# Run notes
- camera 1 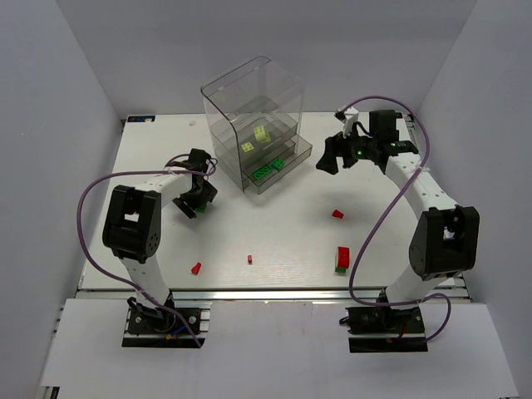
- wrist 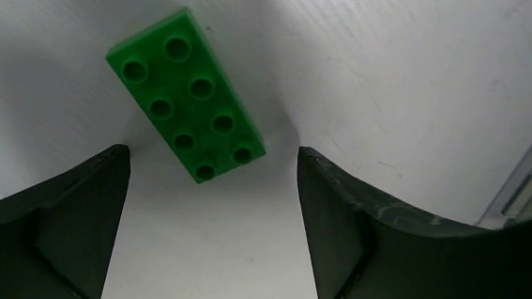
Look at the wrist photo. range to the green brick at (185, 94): 5 inches
